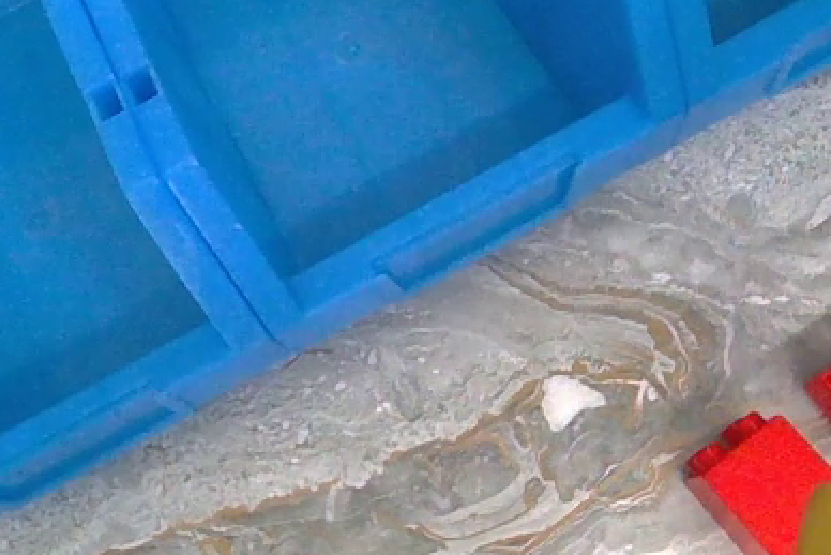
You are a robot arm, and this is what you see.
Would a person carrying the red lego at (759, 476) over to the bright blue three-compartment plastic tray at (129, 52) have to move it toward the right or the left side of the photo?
left

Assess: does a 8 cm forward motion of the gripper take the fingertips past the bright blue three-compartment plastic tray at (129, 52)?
no

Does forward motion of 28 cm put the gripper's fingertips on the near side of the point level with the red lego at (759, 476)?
no

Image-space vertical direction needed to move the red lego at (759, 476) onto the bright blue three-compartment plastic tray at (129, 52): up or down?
up

